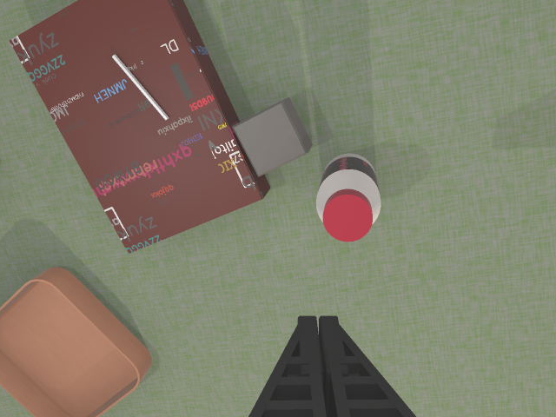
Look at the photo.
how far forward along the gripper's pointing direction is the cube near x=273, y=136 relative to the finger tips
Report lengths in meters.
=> 0.201 m from the fingertips.
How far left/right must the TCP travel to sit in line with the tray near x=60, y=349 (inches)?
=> It's 9.3 in left.
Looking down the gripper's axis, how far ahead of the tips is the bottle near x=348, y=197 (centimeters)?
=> Something like 13.3 cm.
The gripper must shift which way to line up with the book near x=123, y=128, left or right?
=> I'm going with left.
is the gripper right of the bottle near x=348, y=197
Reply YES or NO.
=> NO
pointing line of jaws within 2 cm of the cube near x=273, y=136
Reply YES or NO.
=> NO
